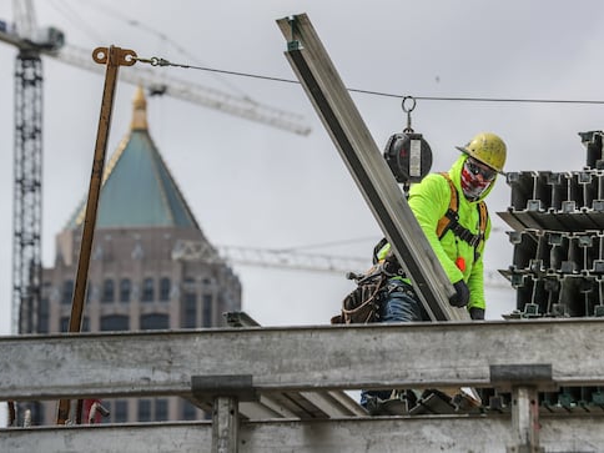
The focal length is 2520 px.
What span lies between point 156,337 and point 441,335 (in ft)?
5.51

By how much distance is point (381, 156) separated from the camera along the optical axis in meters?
17.2

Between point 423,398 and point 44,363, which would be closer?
point 44,363

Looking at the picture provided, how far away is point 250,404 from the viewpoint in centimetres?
1600

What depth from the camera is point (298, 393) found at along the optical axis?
15.2 metres

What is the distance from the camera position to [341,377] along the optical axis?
14.6 meters

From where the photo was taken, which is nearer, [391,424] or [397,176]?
[391,424]

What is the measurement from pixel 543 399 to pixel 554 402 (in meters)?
0.10

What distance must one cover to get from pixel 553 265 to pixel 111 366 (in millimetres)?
4390

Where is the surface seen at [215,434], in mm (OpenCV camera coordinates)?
(-503, 1209, 14641)

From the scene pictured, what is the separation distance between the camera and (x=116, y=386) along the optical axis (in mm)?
14806

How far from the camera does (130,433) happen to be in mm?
14931

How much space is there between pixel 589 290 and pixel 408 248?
150 cm

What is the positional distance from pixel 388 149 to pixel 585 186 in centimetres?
219

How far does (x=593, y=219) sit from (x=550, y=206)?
1.40 feet

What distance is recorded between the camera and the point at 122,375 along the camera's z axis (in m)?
14.8

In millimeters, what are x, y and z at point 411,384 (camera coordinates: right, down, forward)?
(626, 909, 14468)

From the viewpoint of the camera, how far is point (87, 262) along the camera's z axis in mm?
18455

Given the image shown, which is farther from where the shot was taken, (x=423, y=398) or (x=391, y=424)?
(x=423, y=398)

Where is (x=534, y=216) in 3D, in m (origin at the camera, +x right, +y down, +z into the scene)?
(1.71, -0.07, 18.54)

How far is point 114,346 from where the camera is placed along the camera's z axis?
14.9 metres
